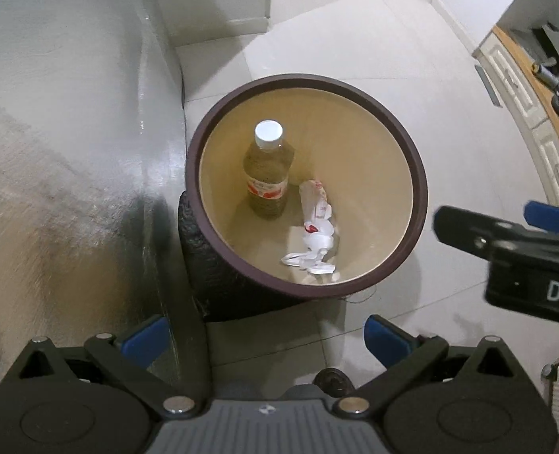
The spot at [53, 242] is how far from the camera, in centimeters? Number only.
15.6
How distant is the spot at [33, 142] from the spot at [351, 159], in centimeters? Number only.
36.8
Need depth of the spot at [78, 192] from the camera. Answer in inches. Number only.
8.0
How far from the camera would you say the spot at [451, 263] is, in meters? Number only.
0.811
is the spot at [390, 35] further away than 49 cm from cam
yes
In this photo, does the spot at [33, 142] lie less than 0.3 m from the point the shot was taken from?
yes
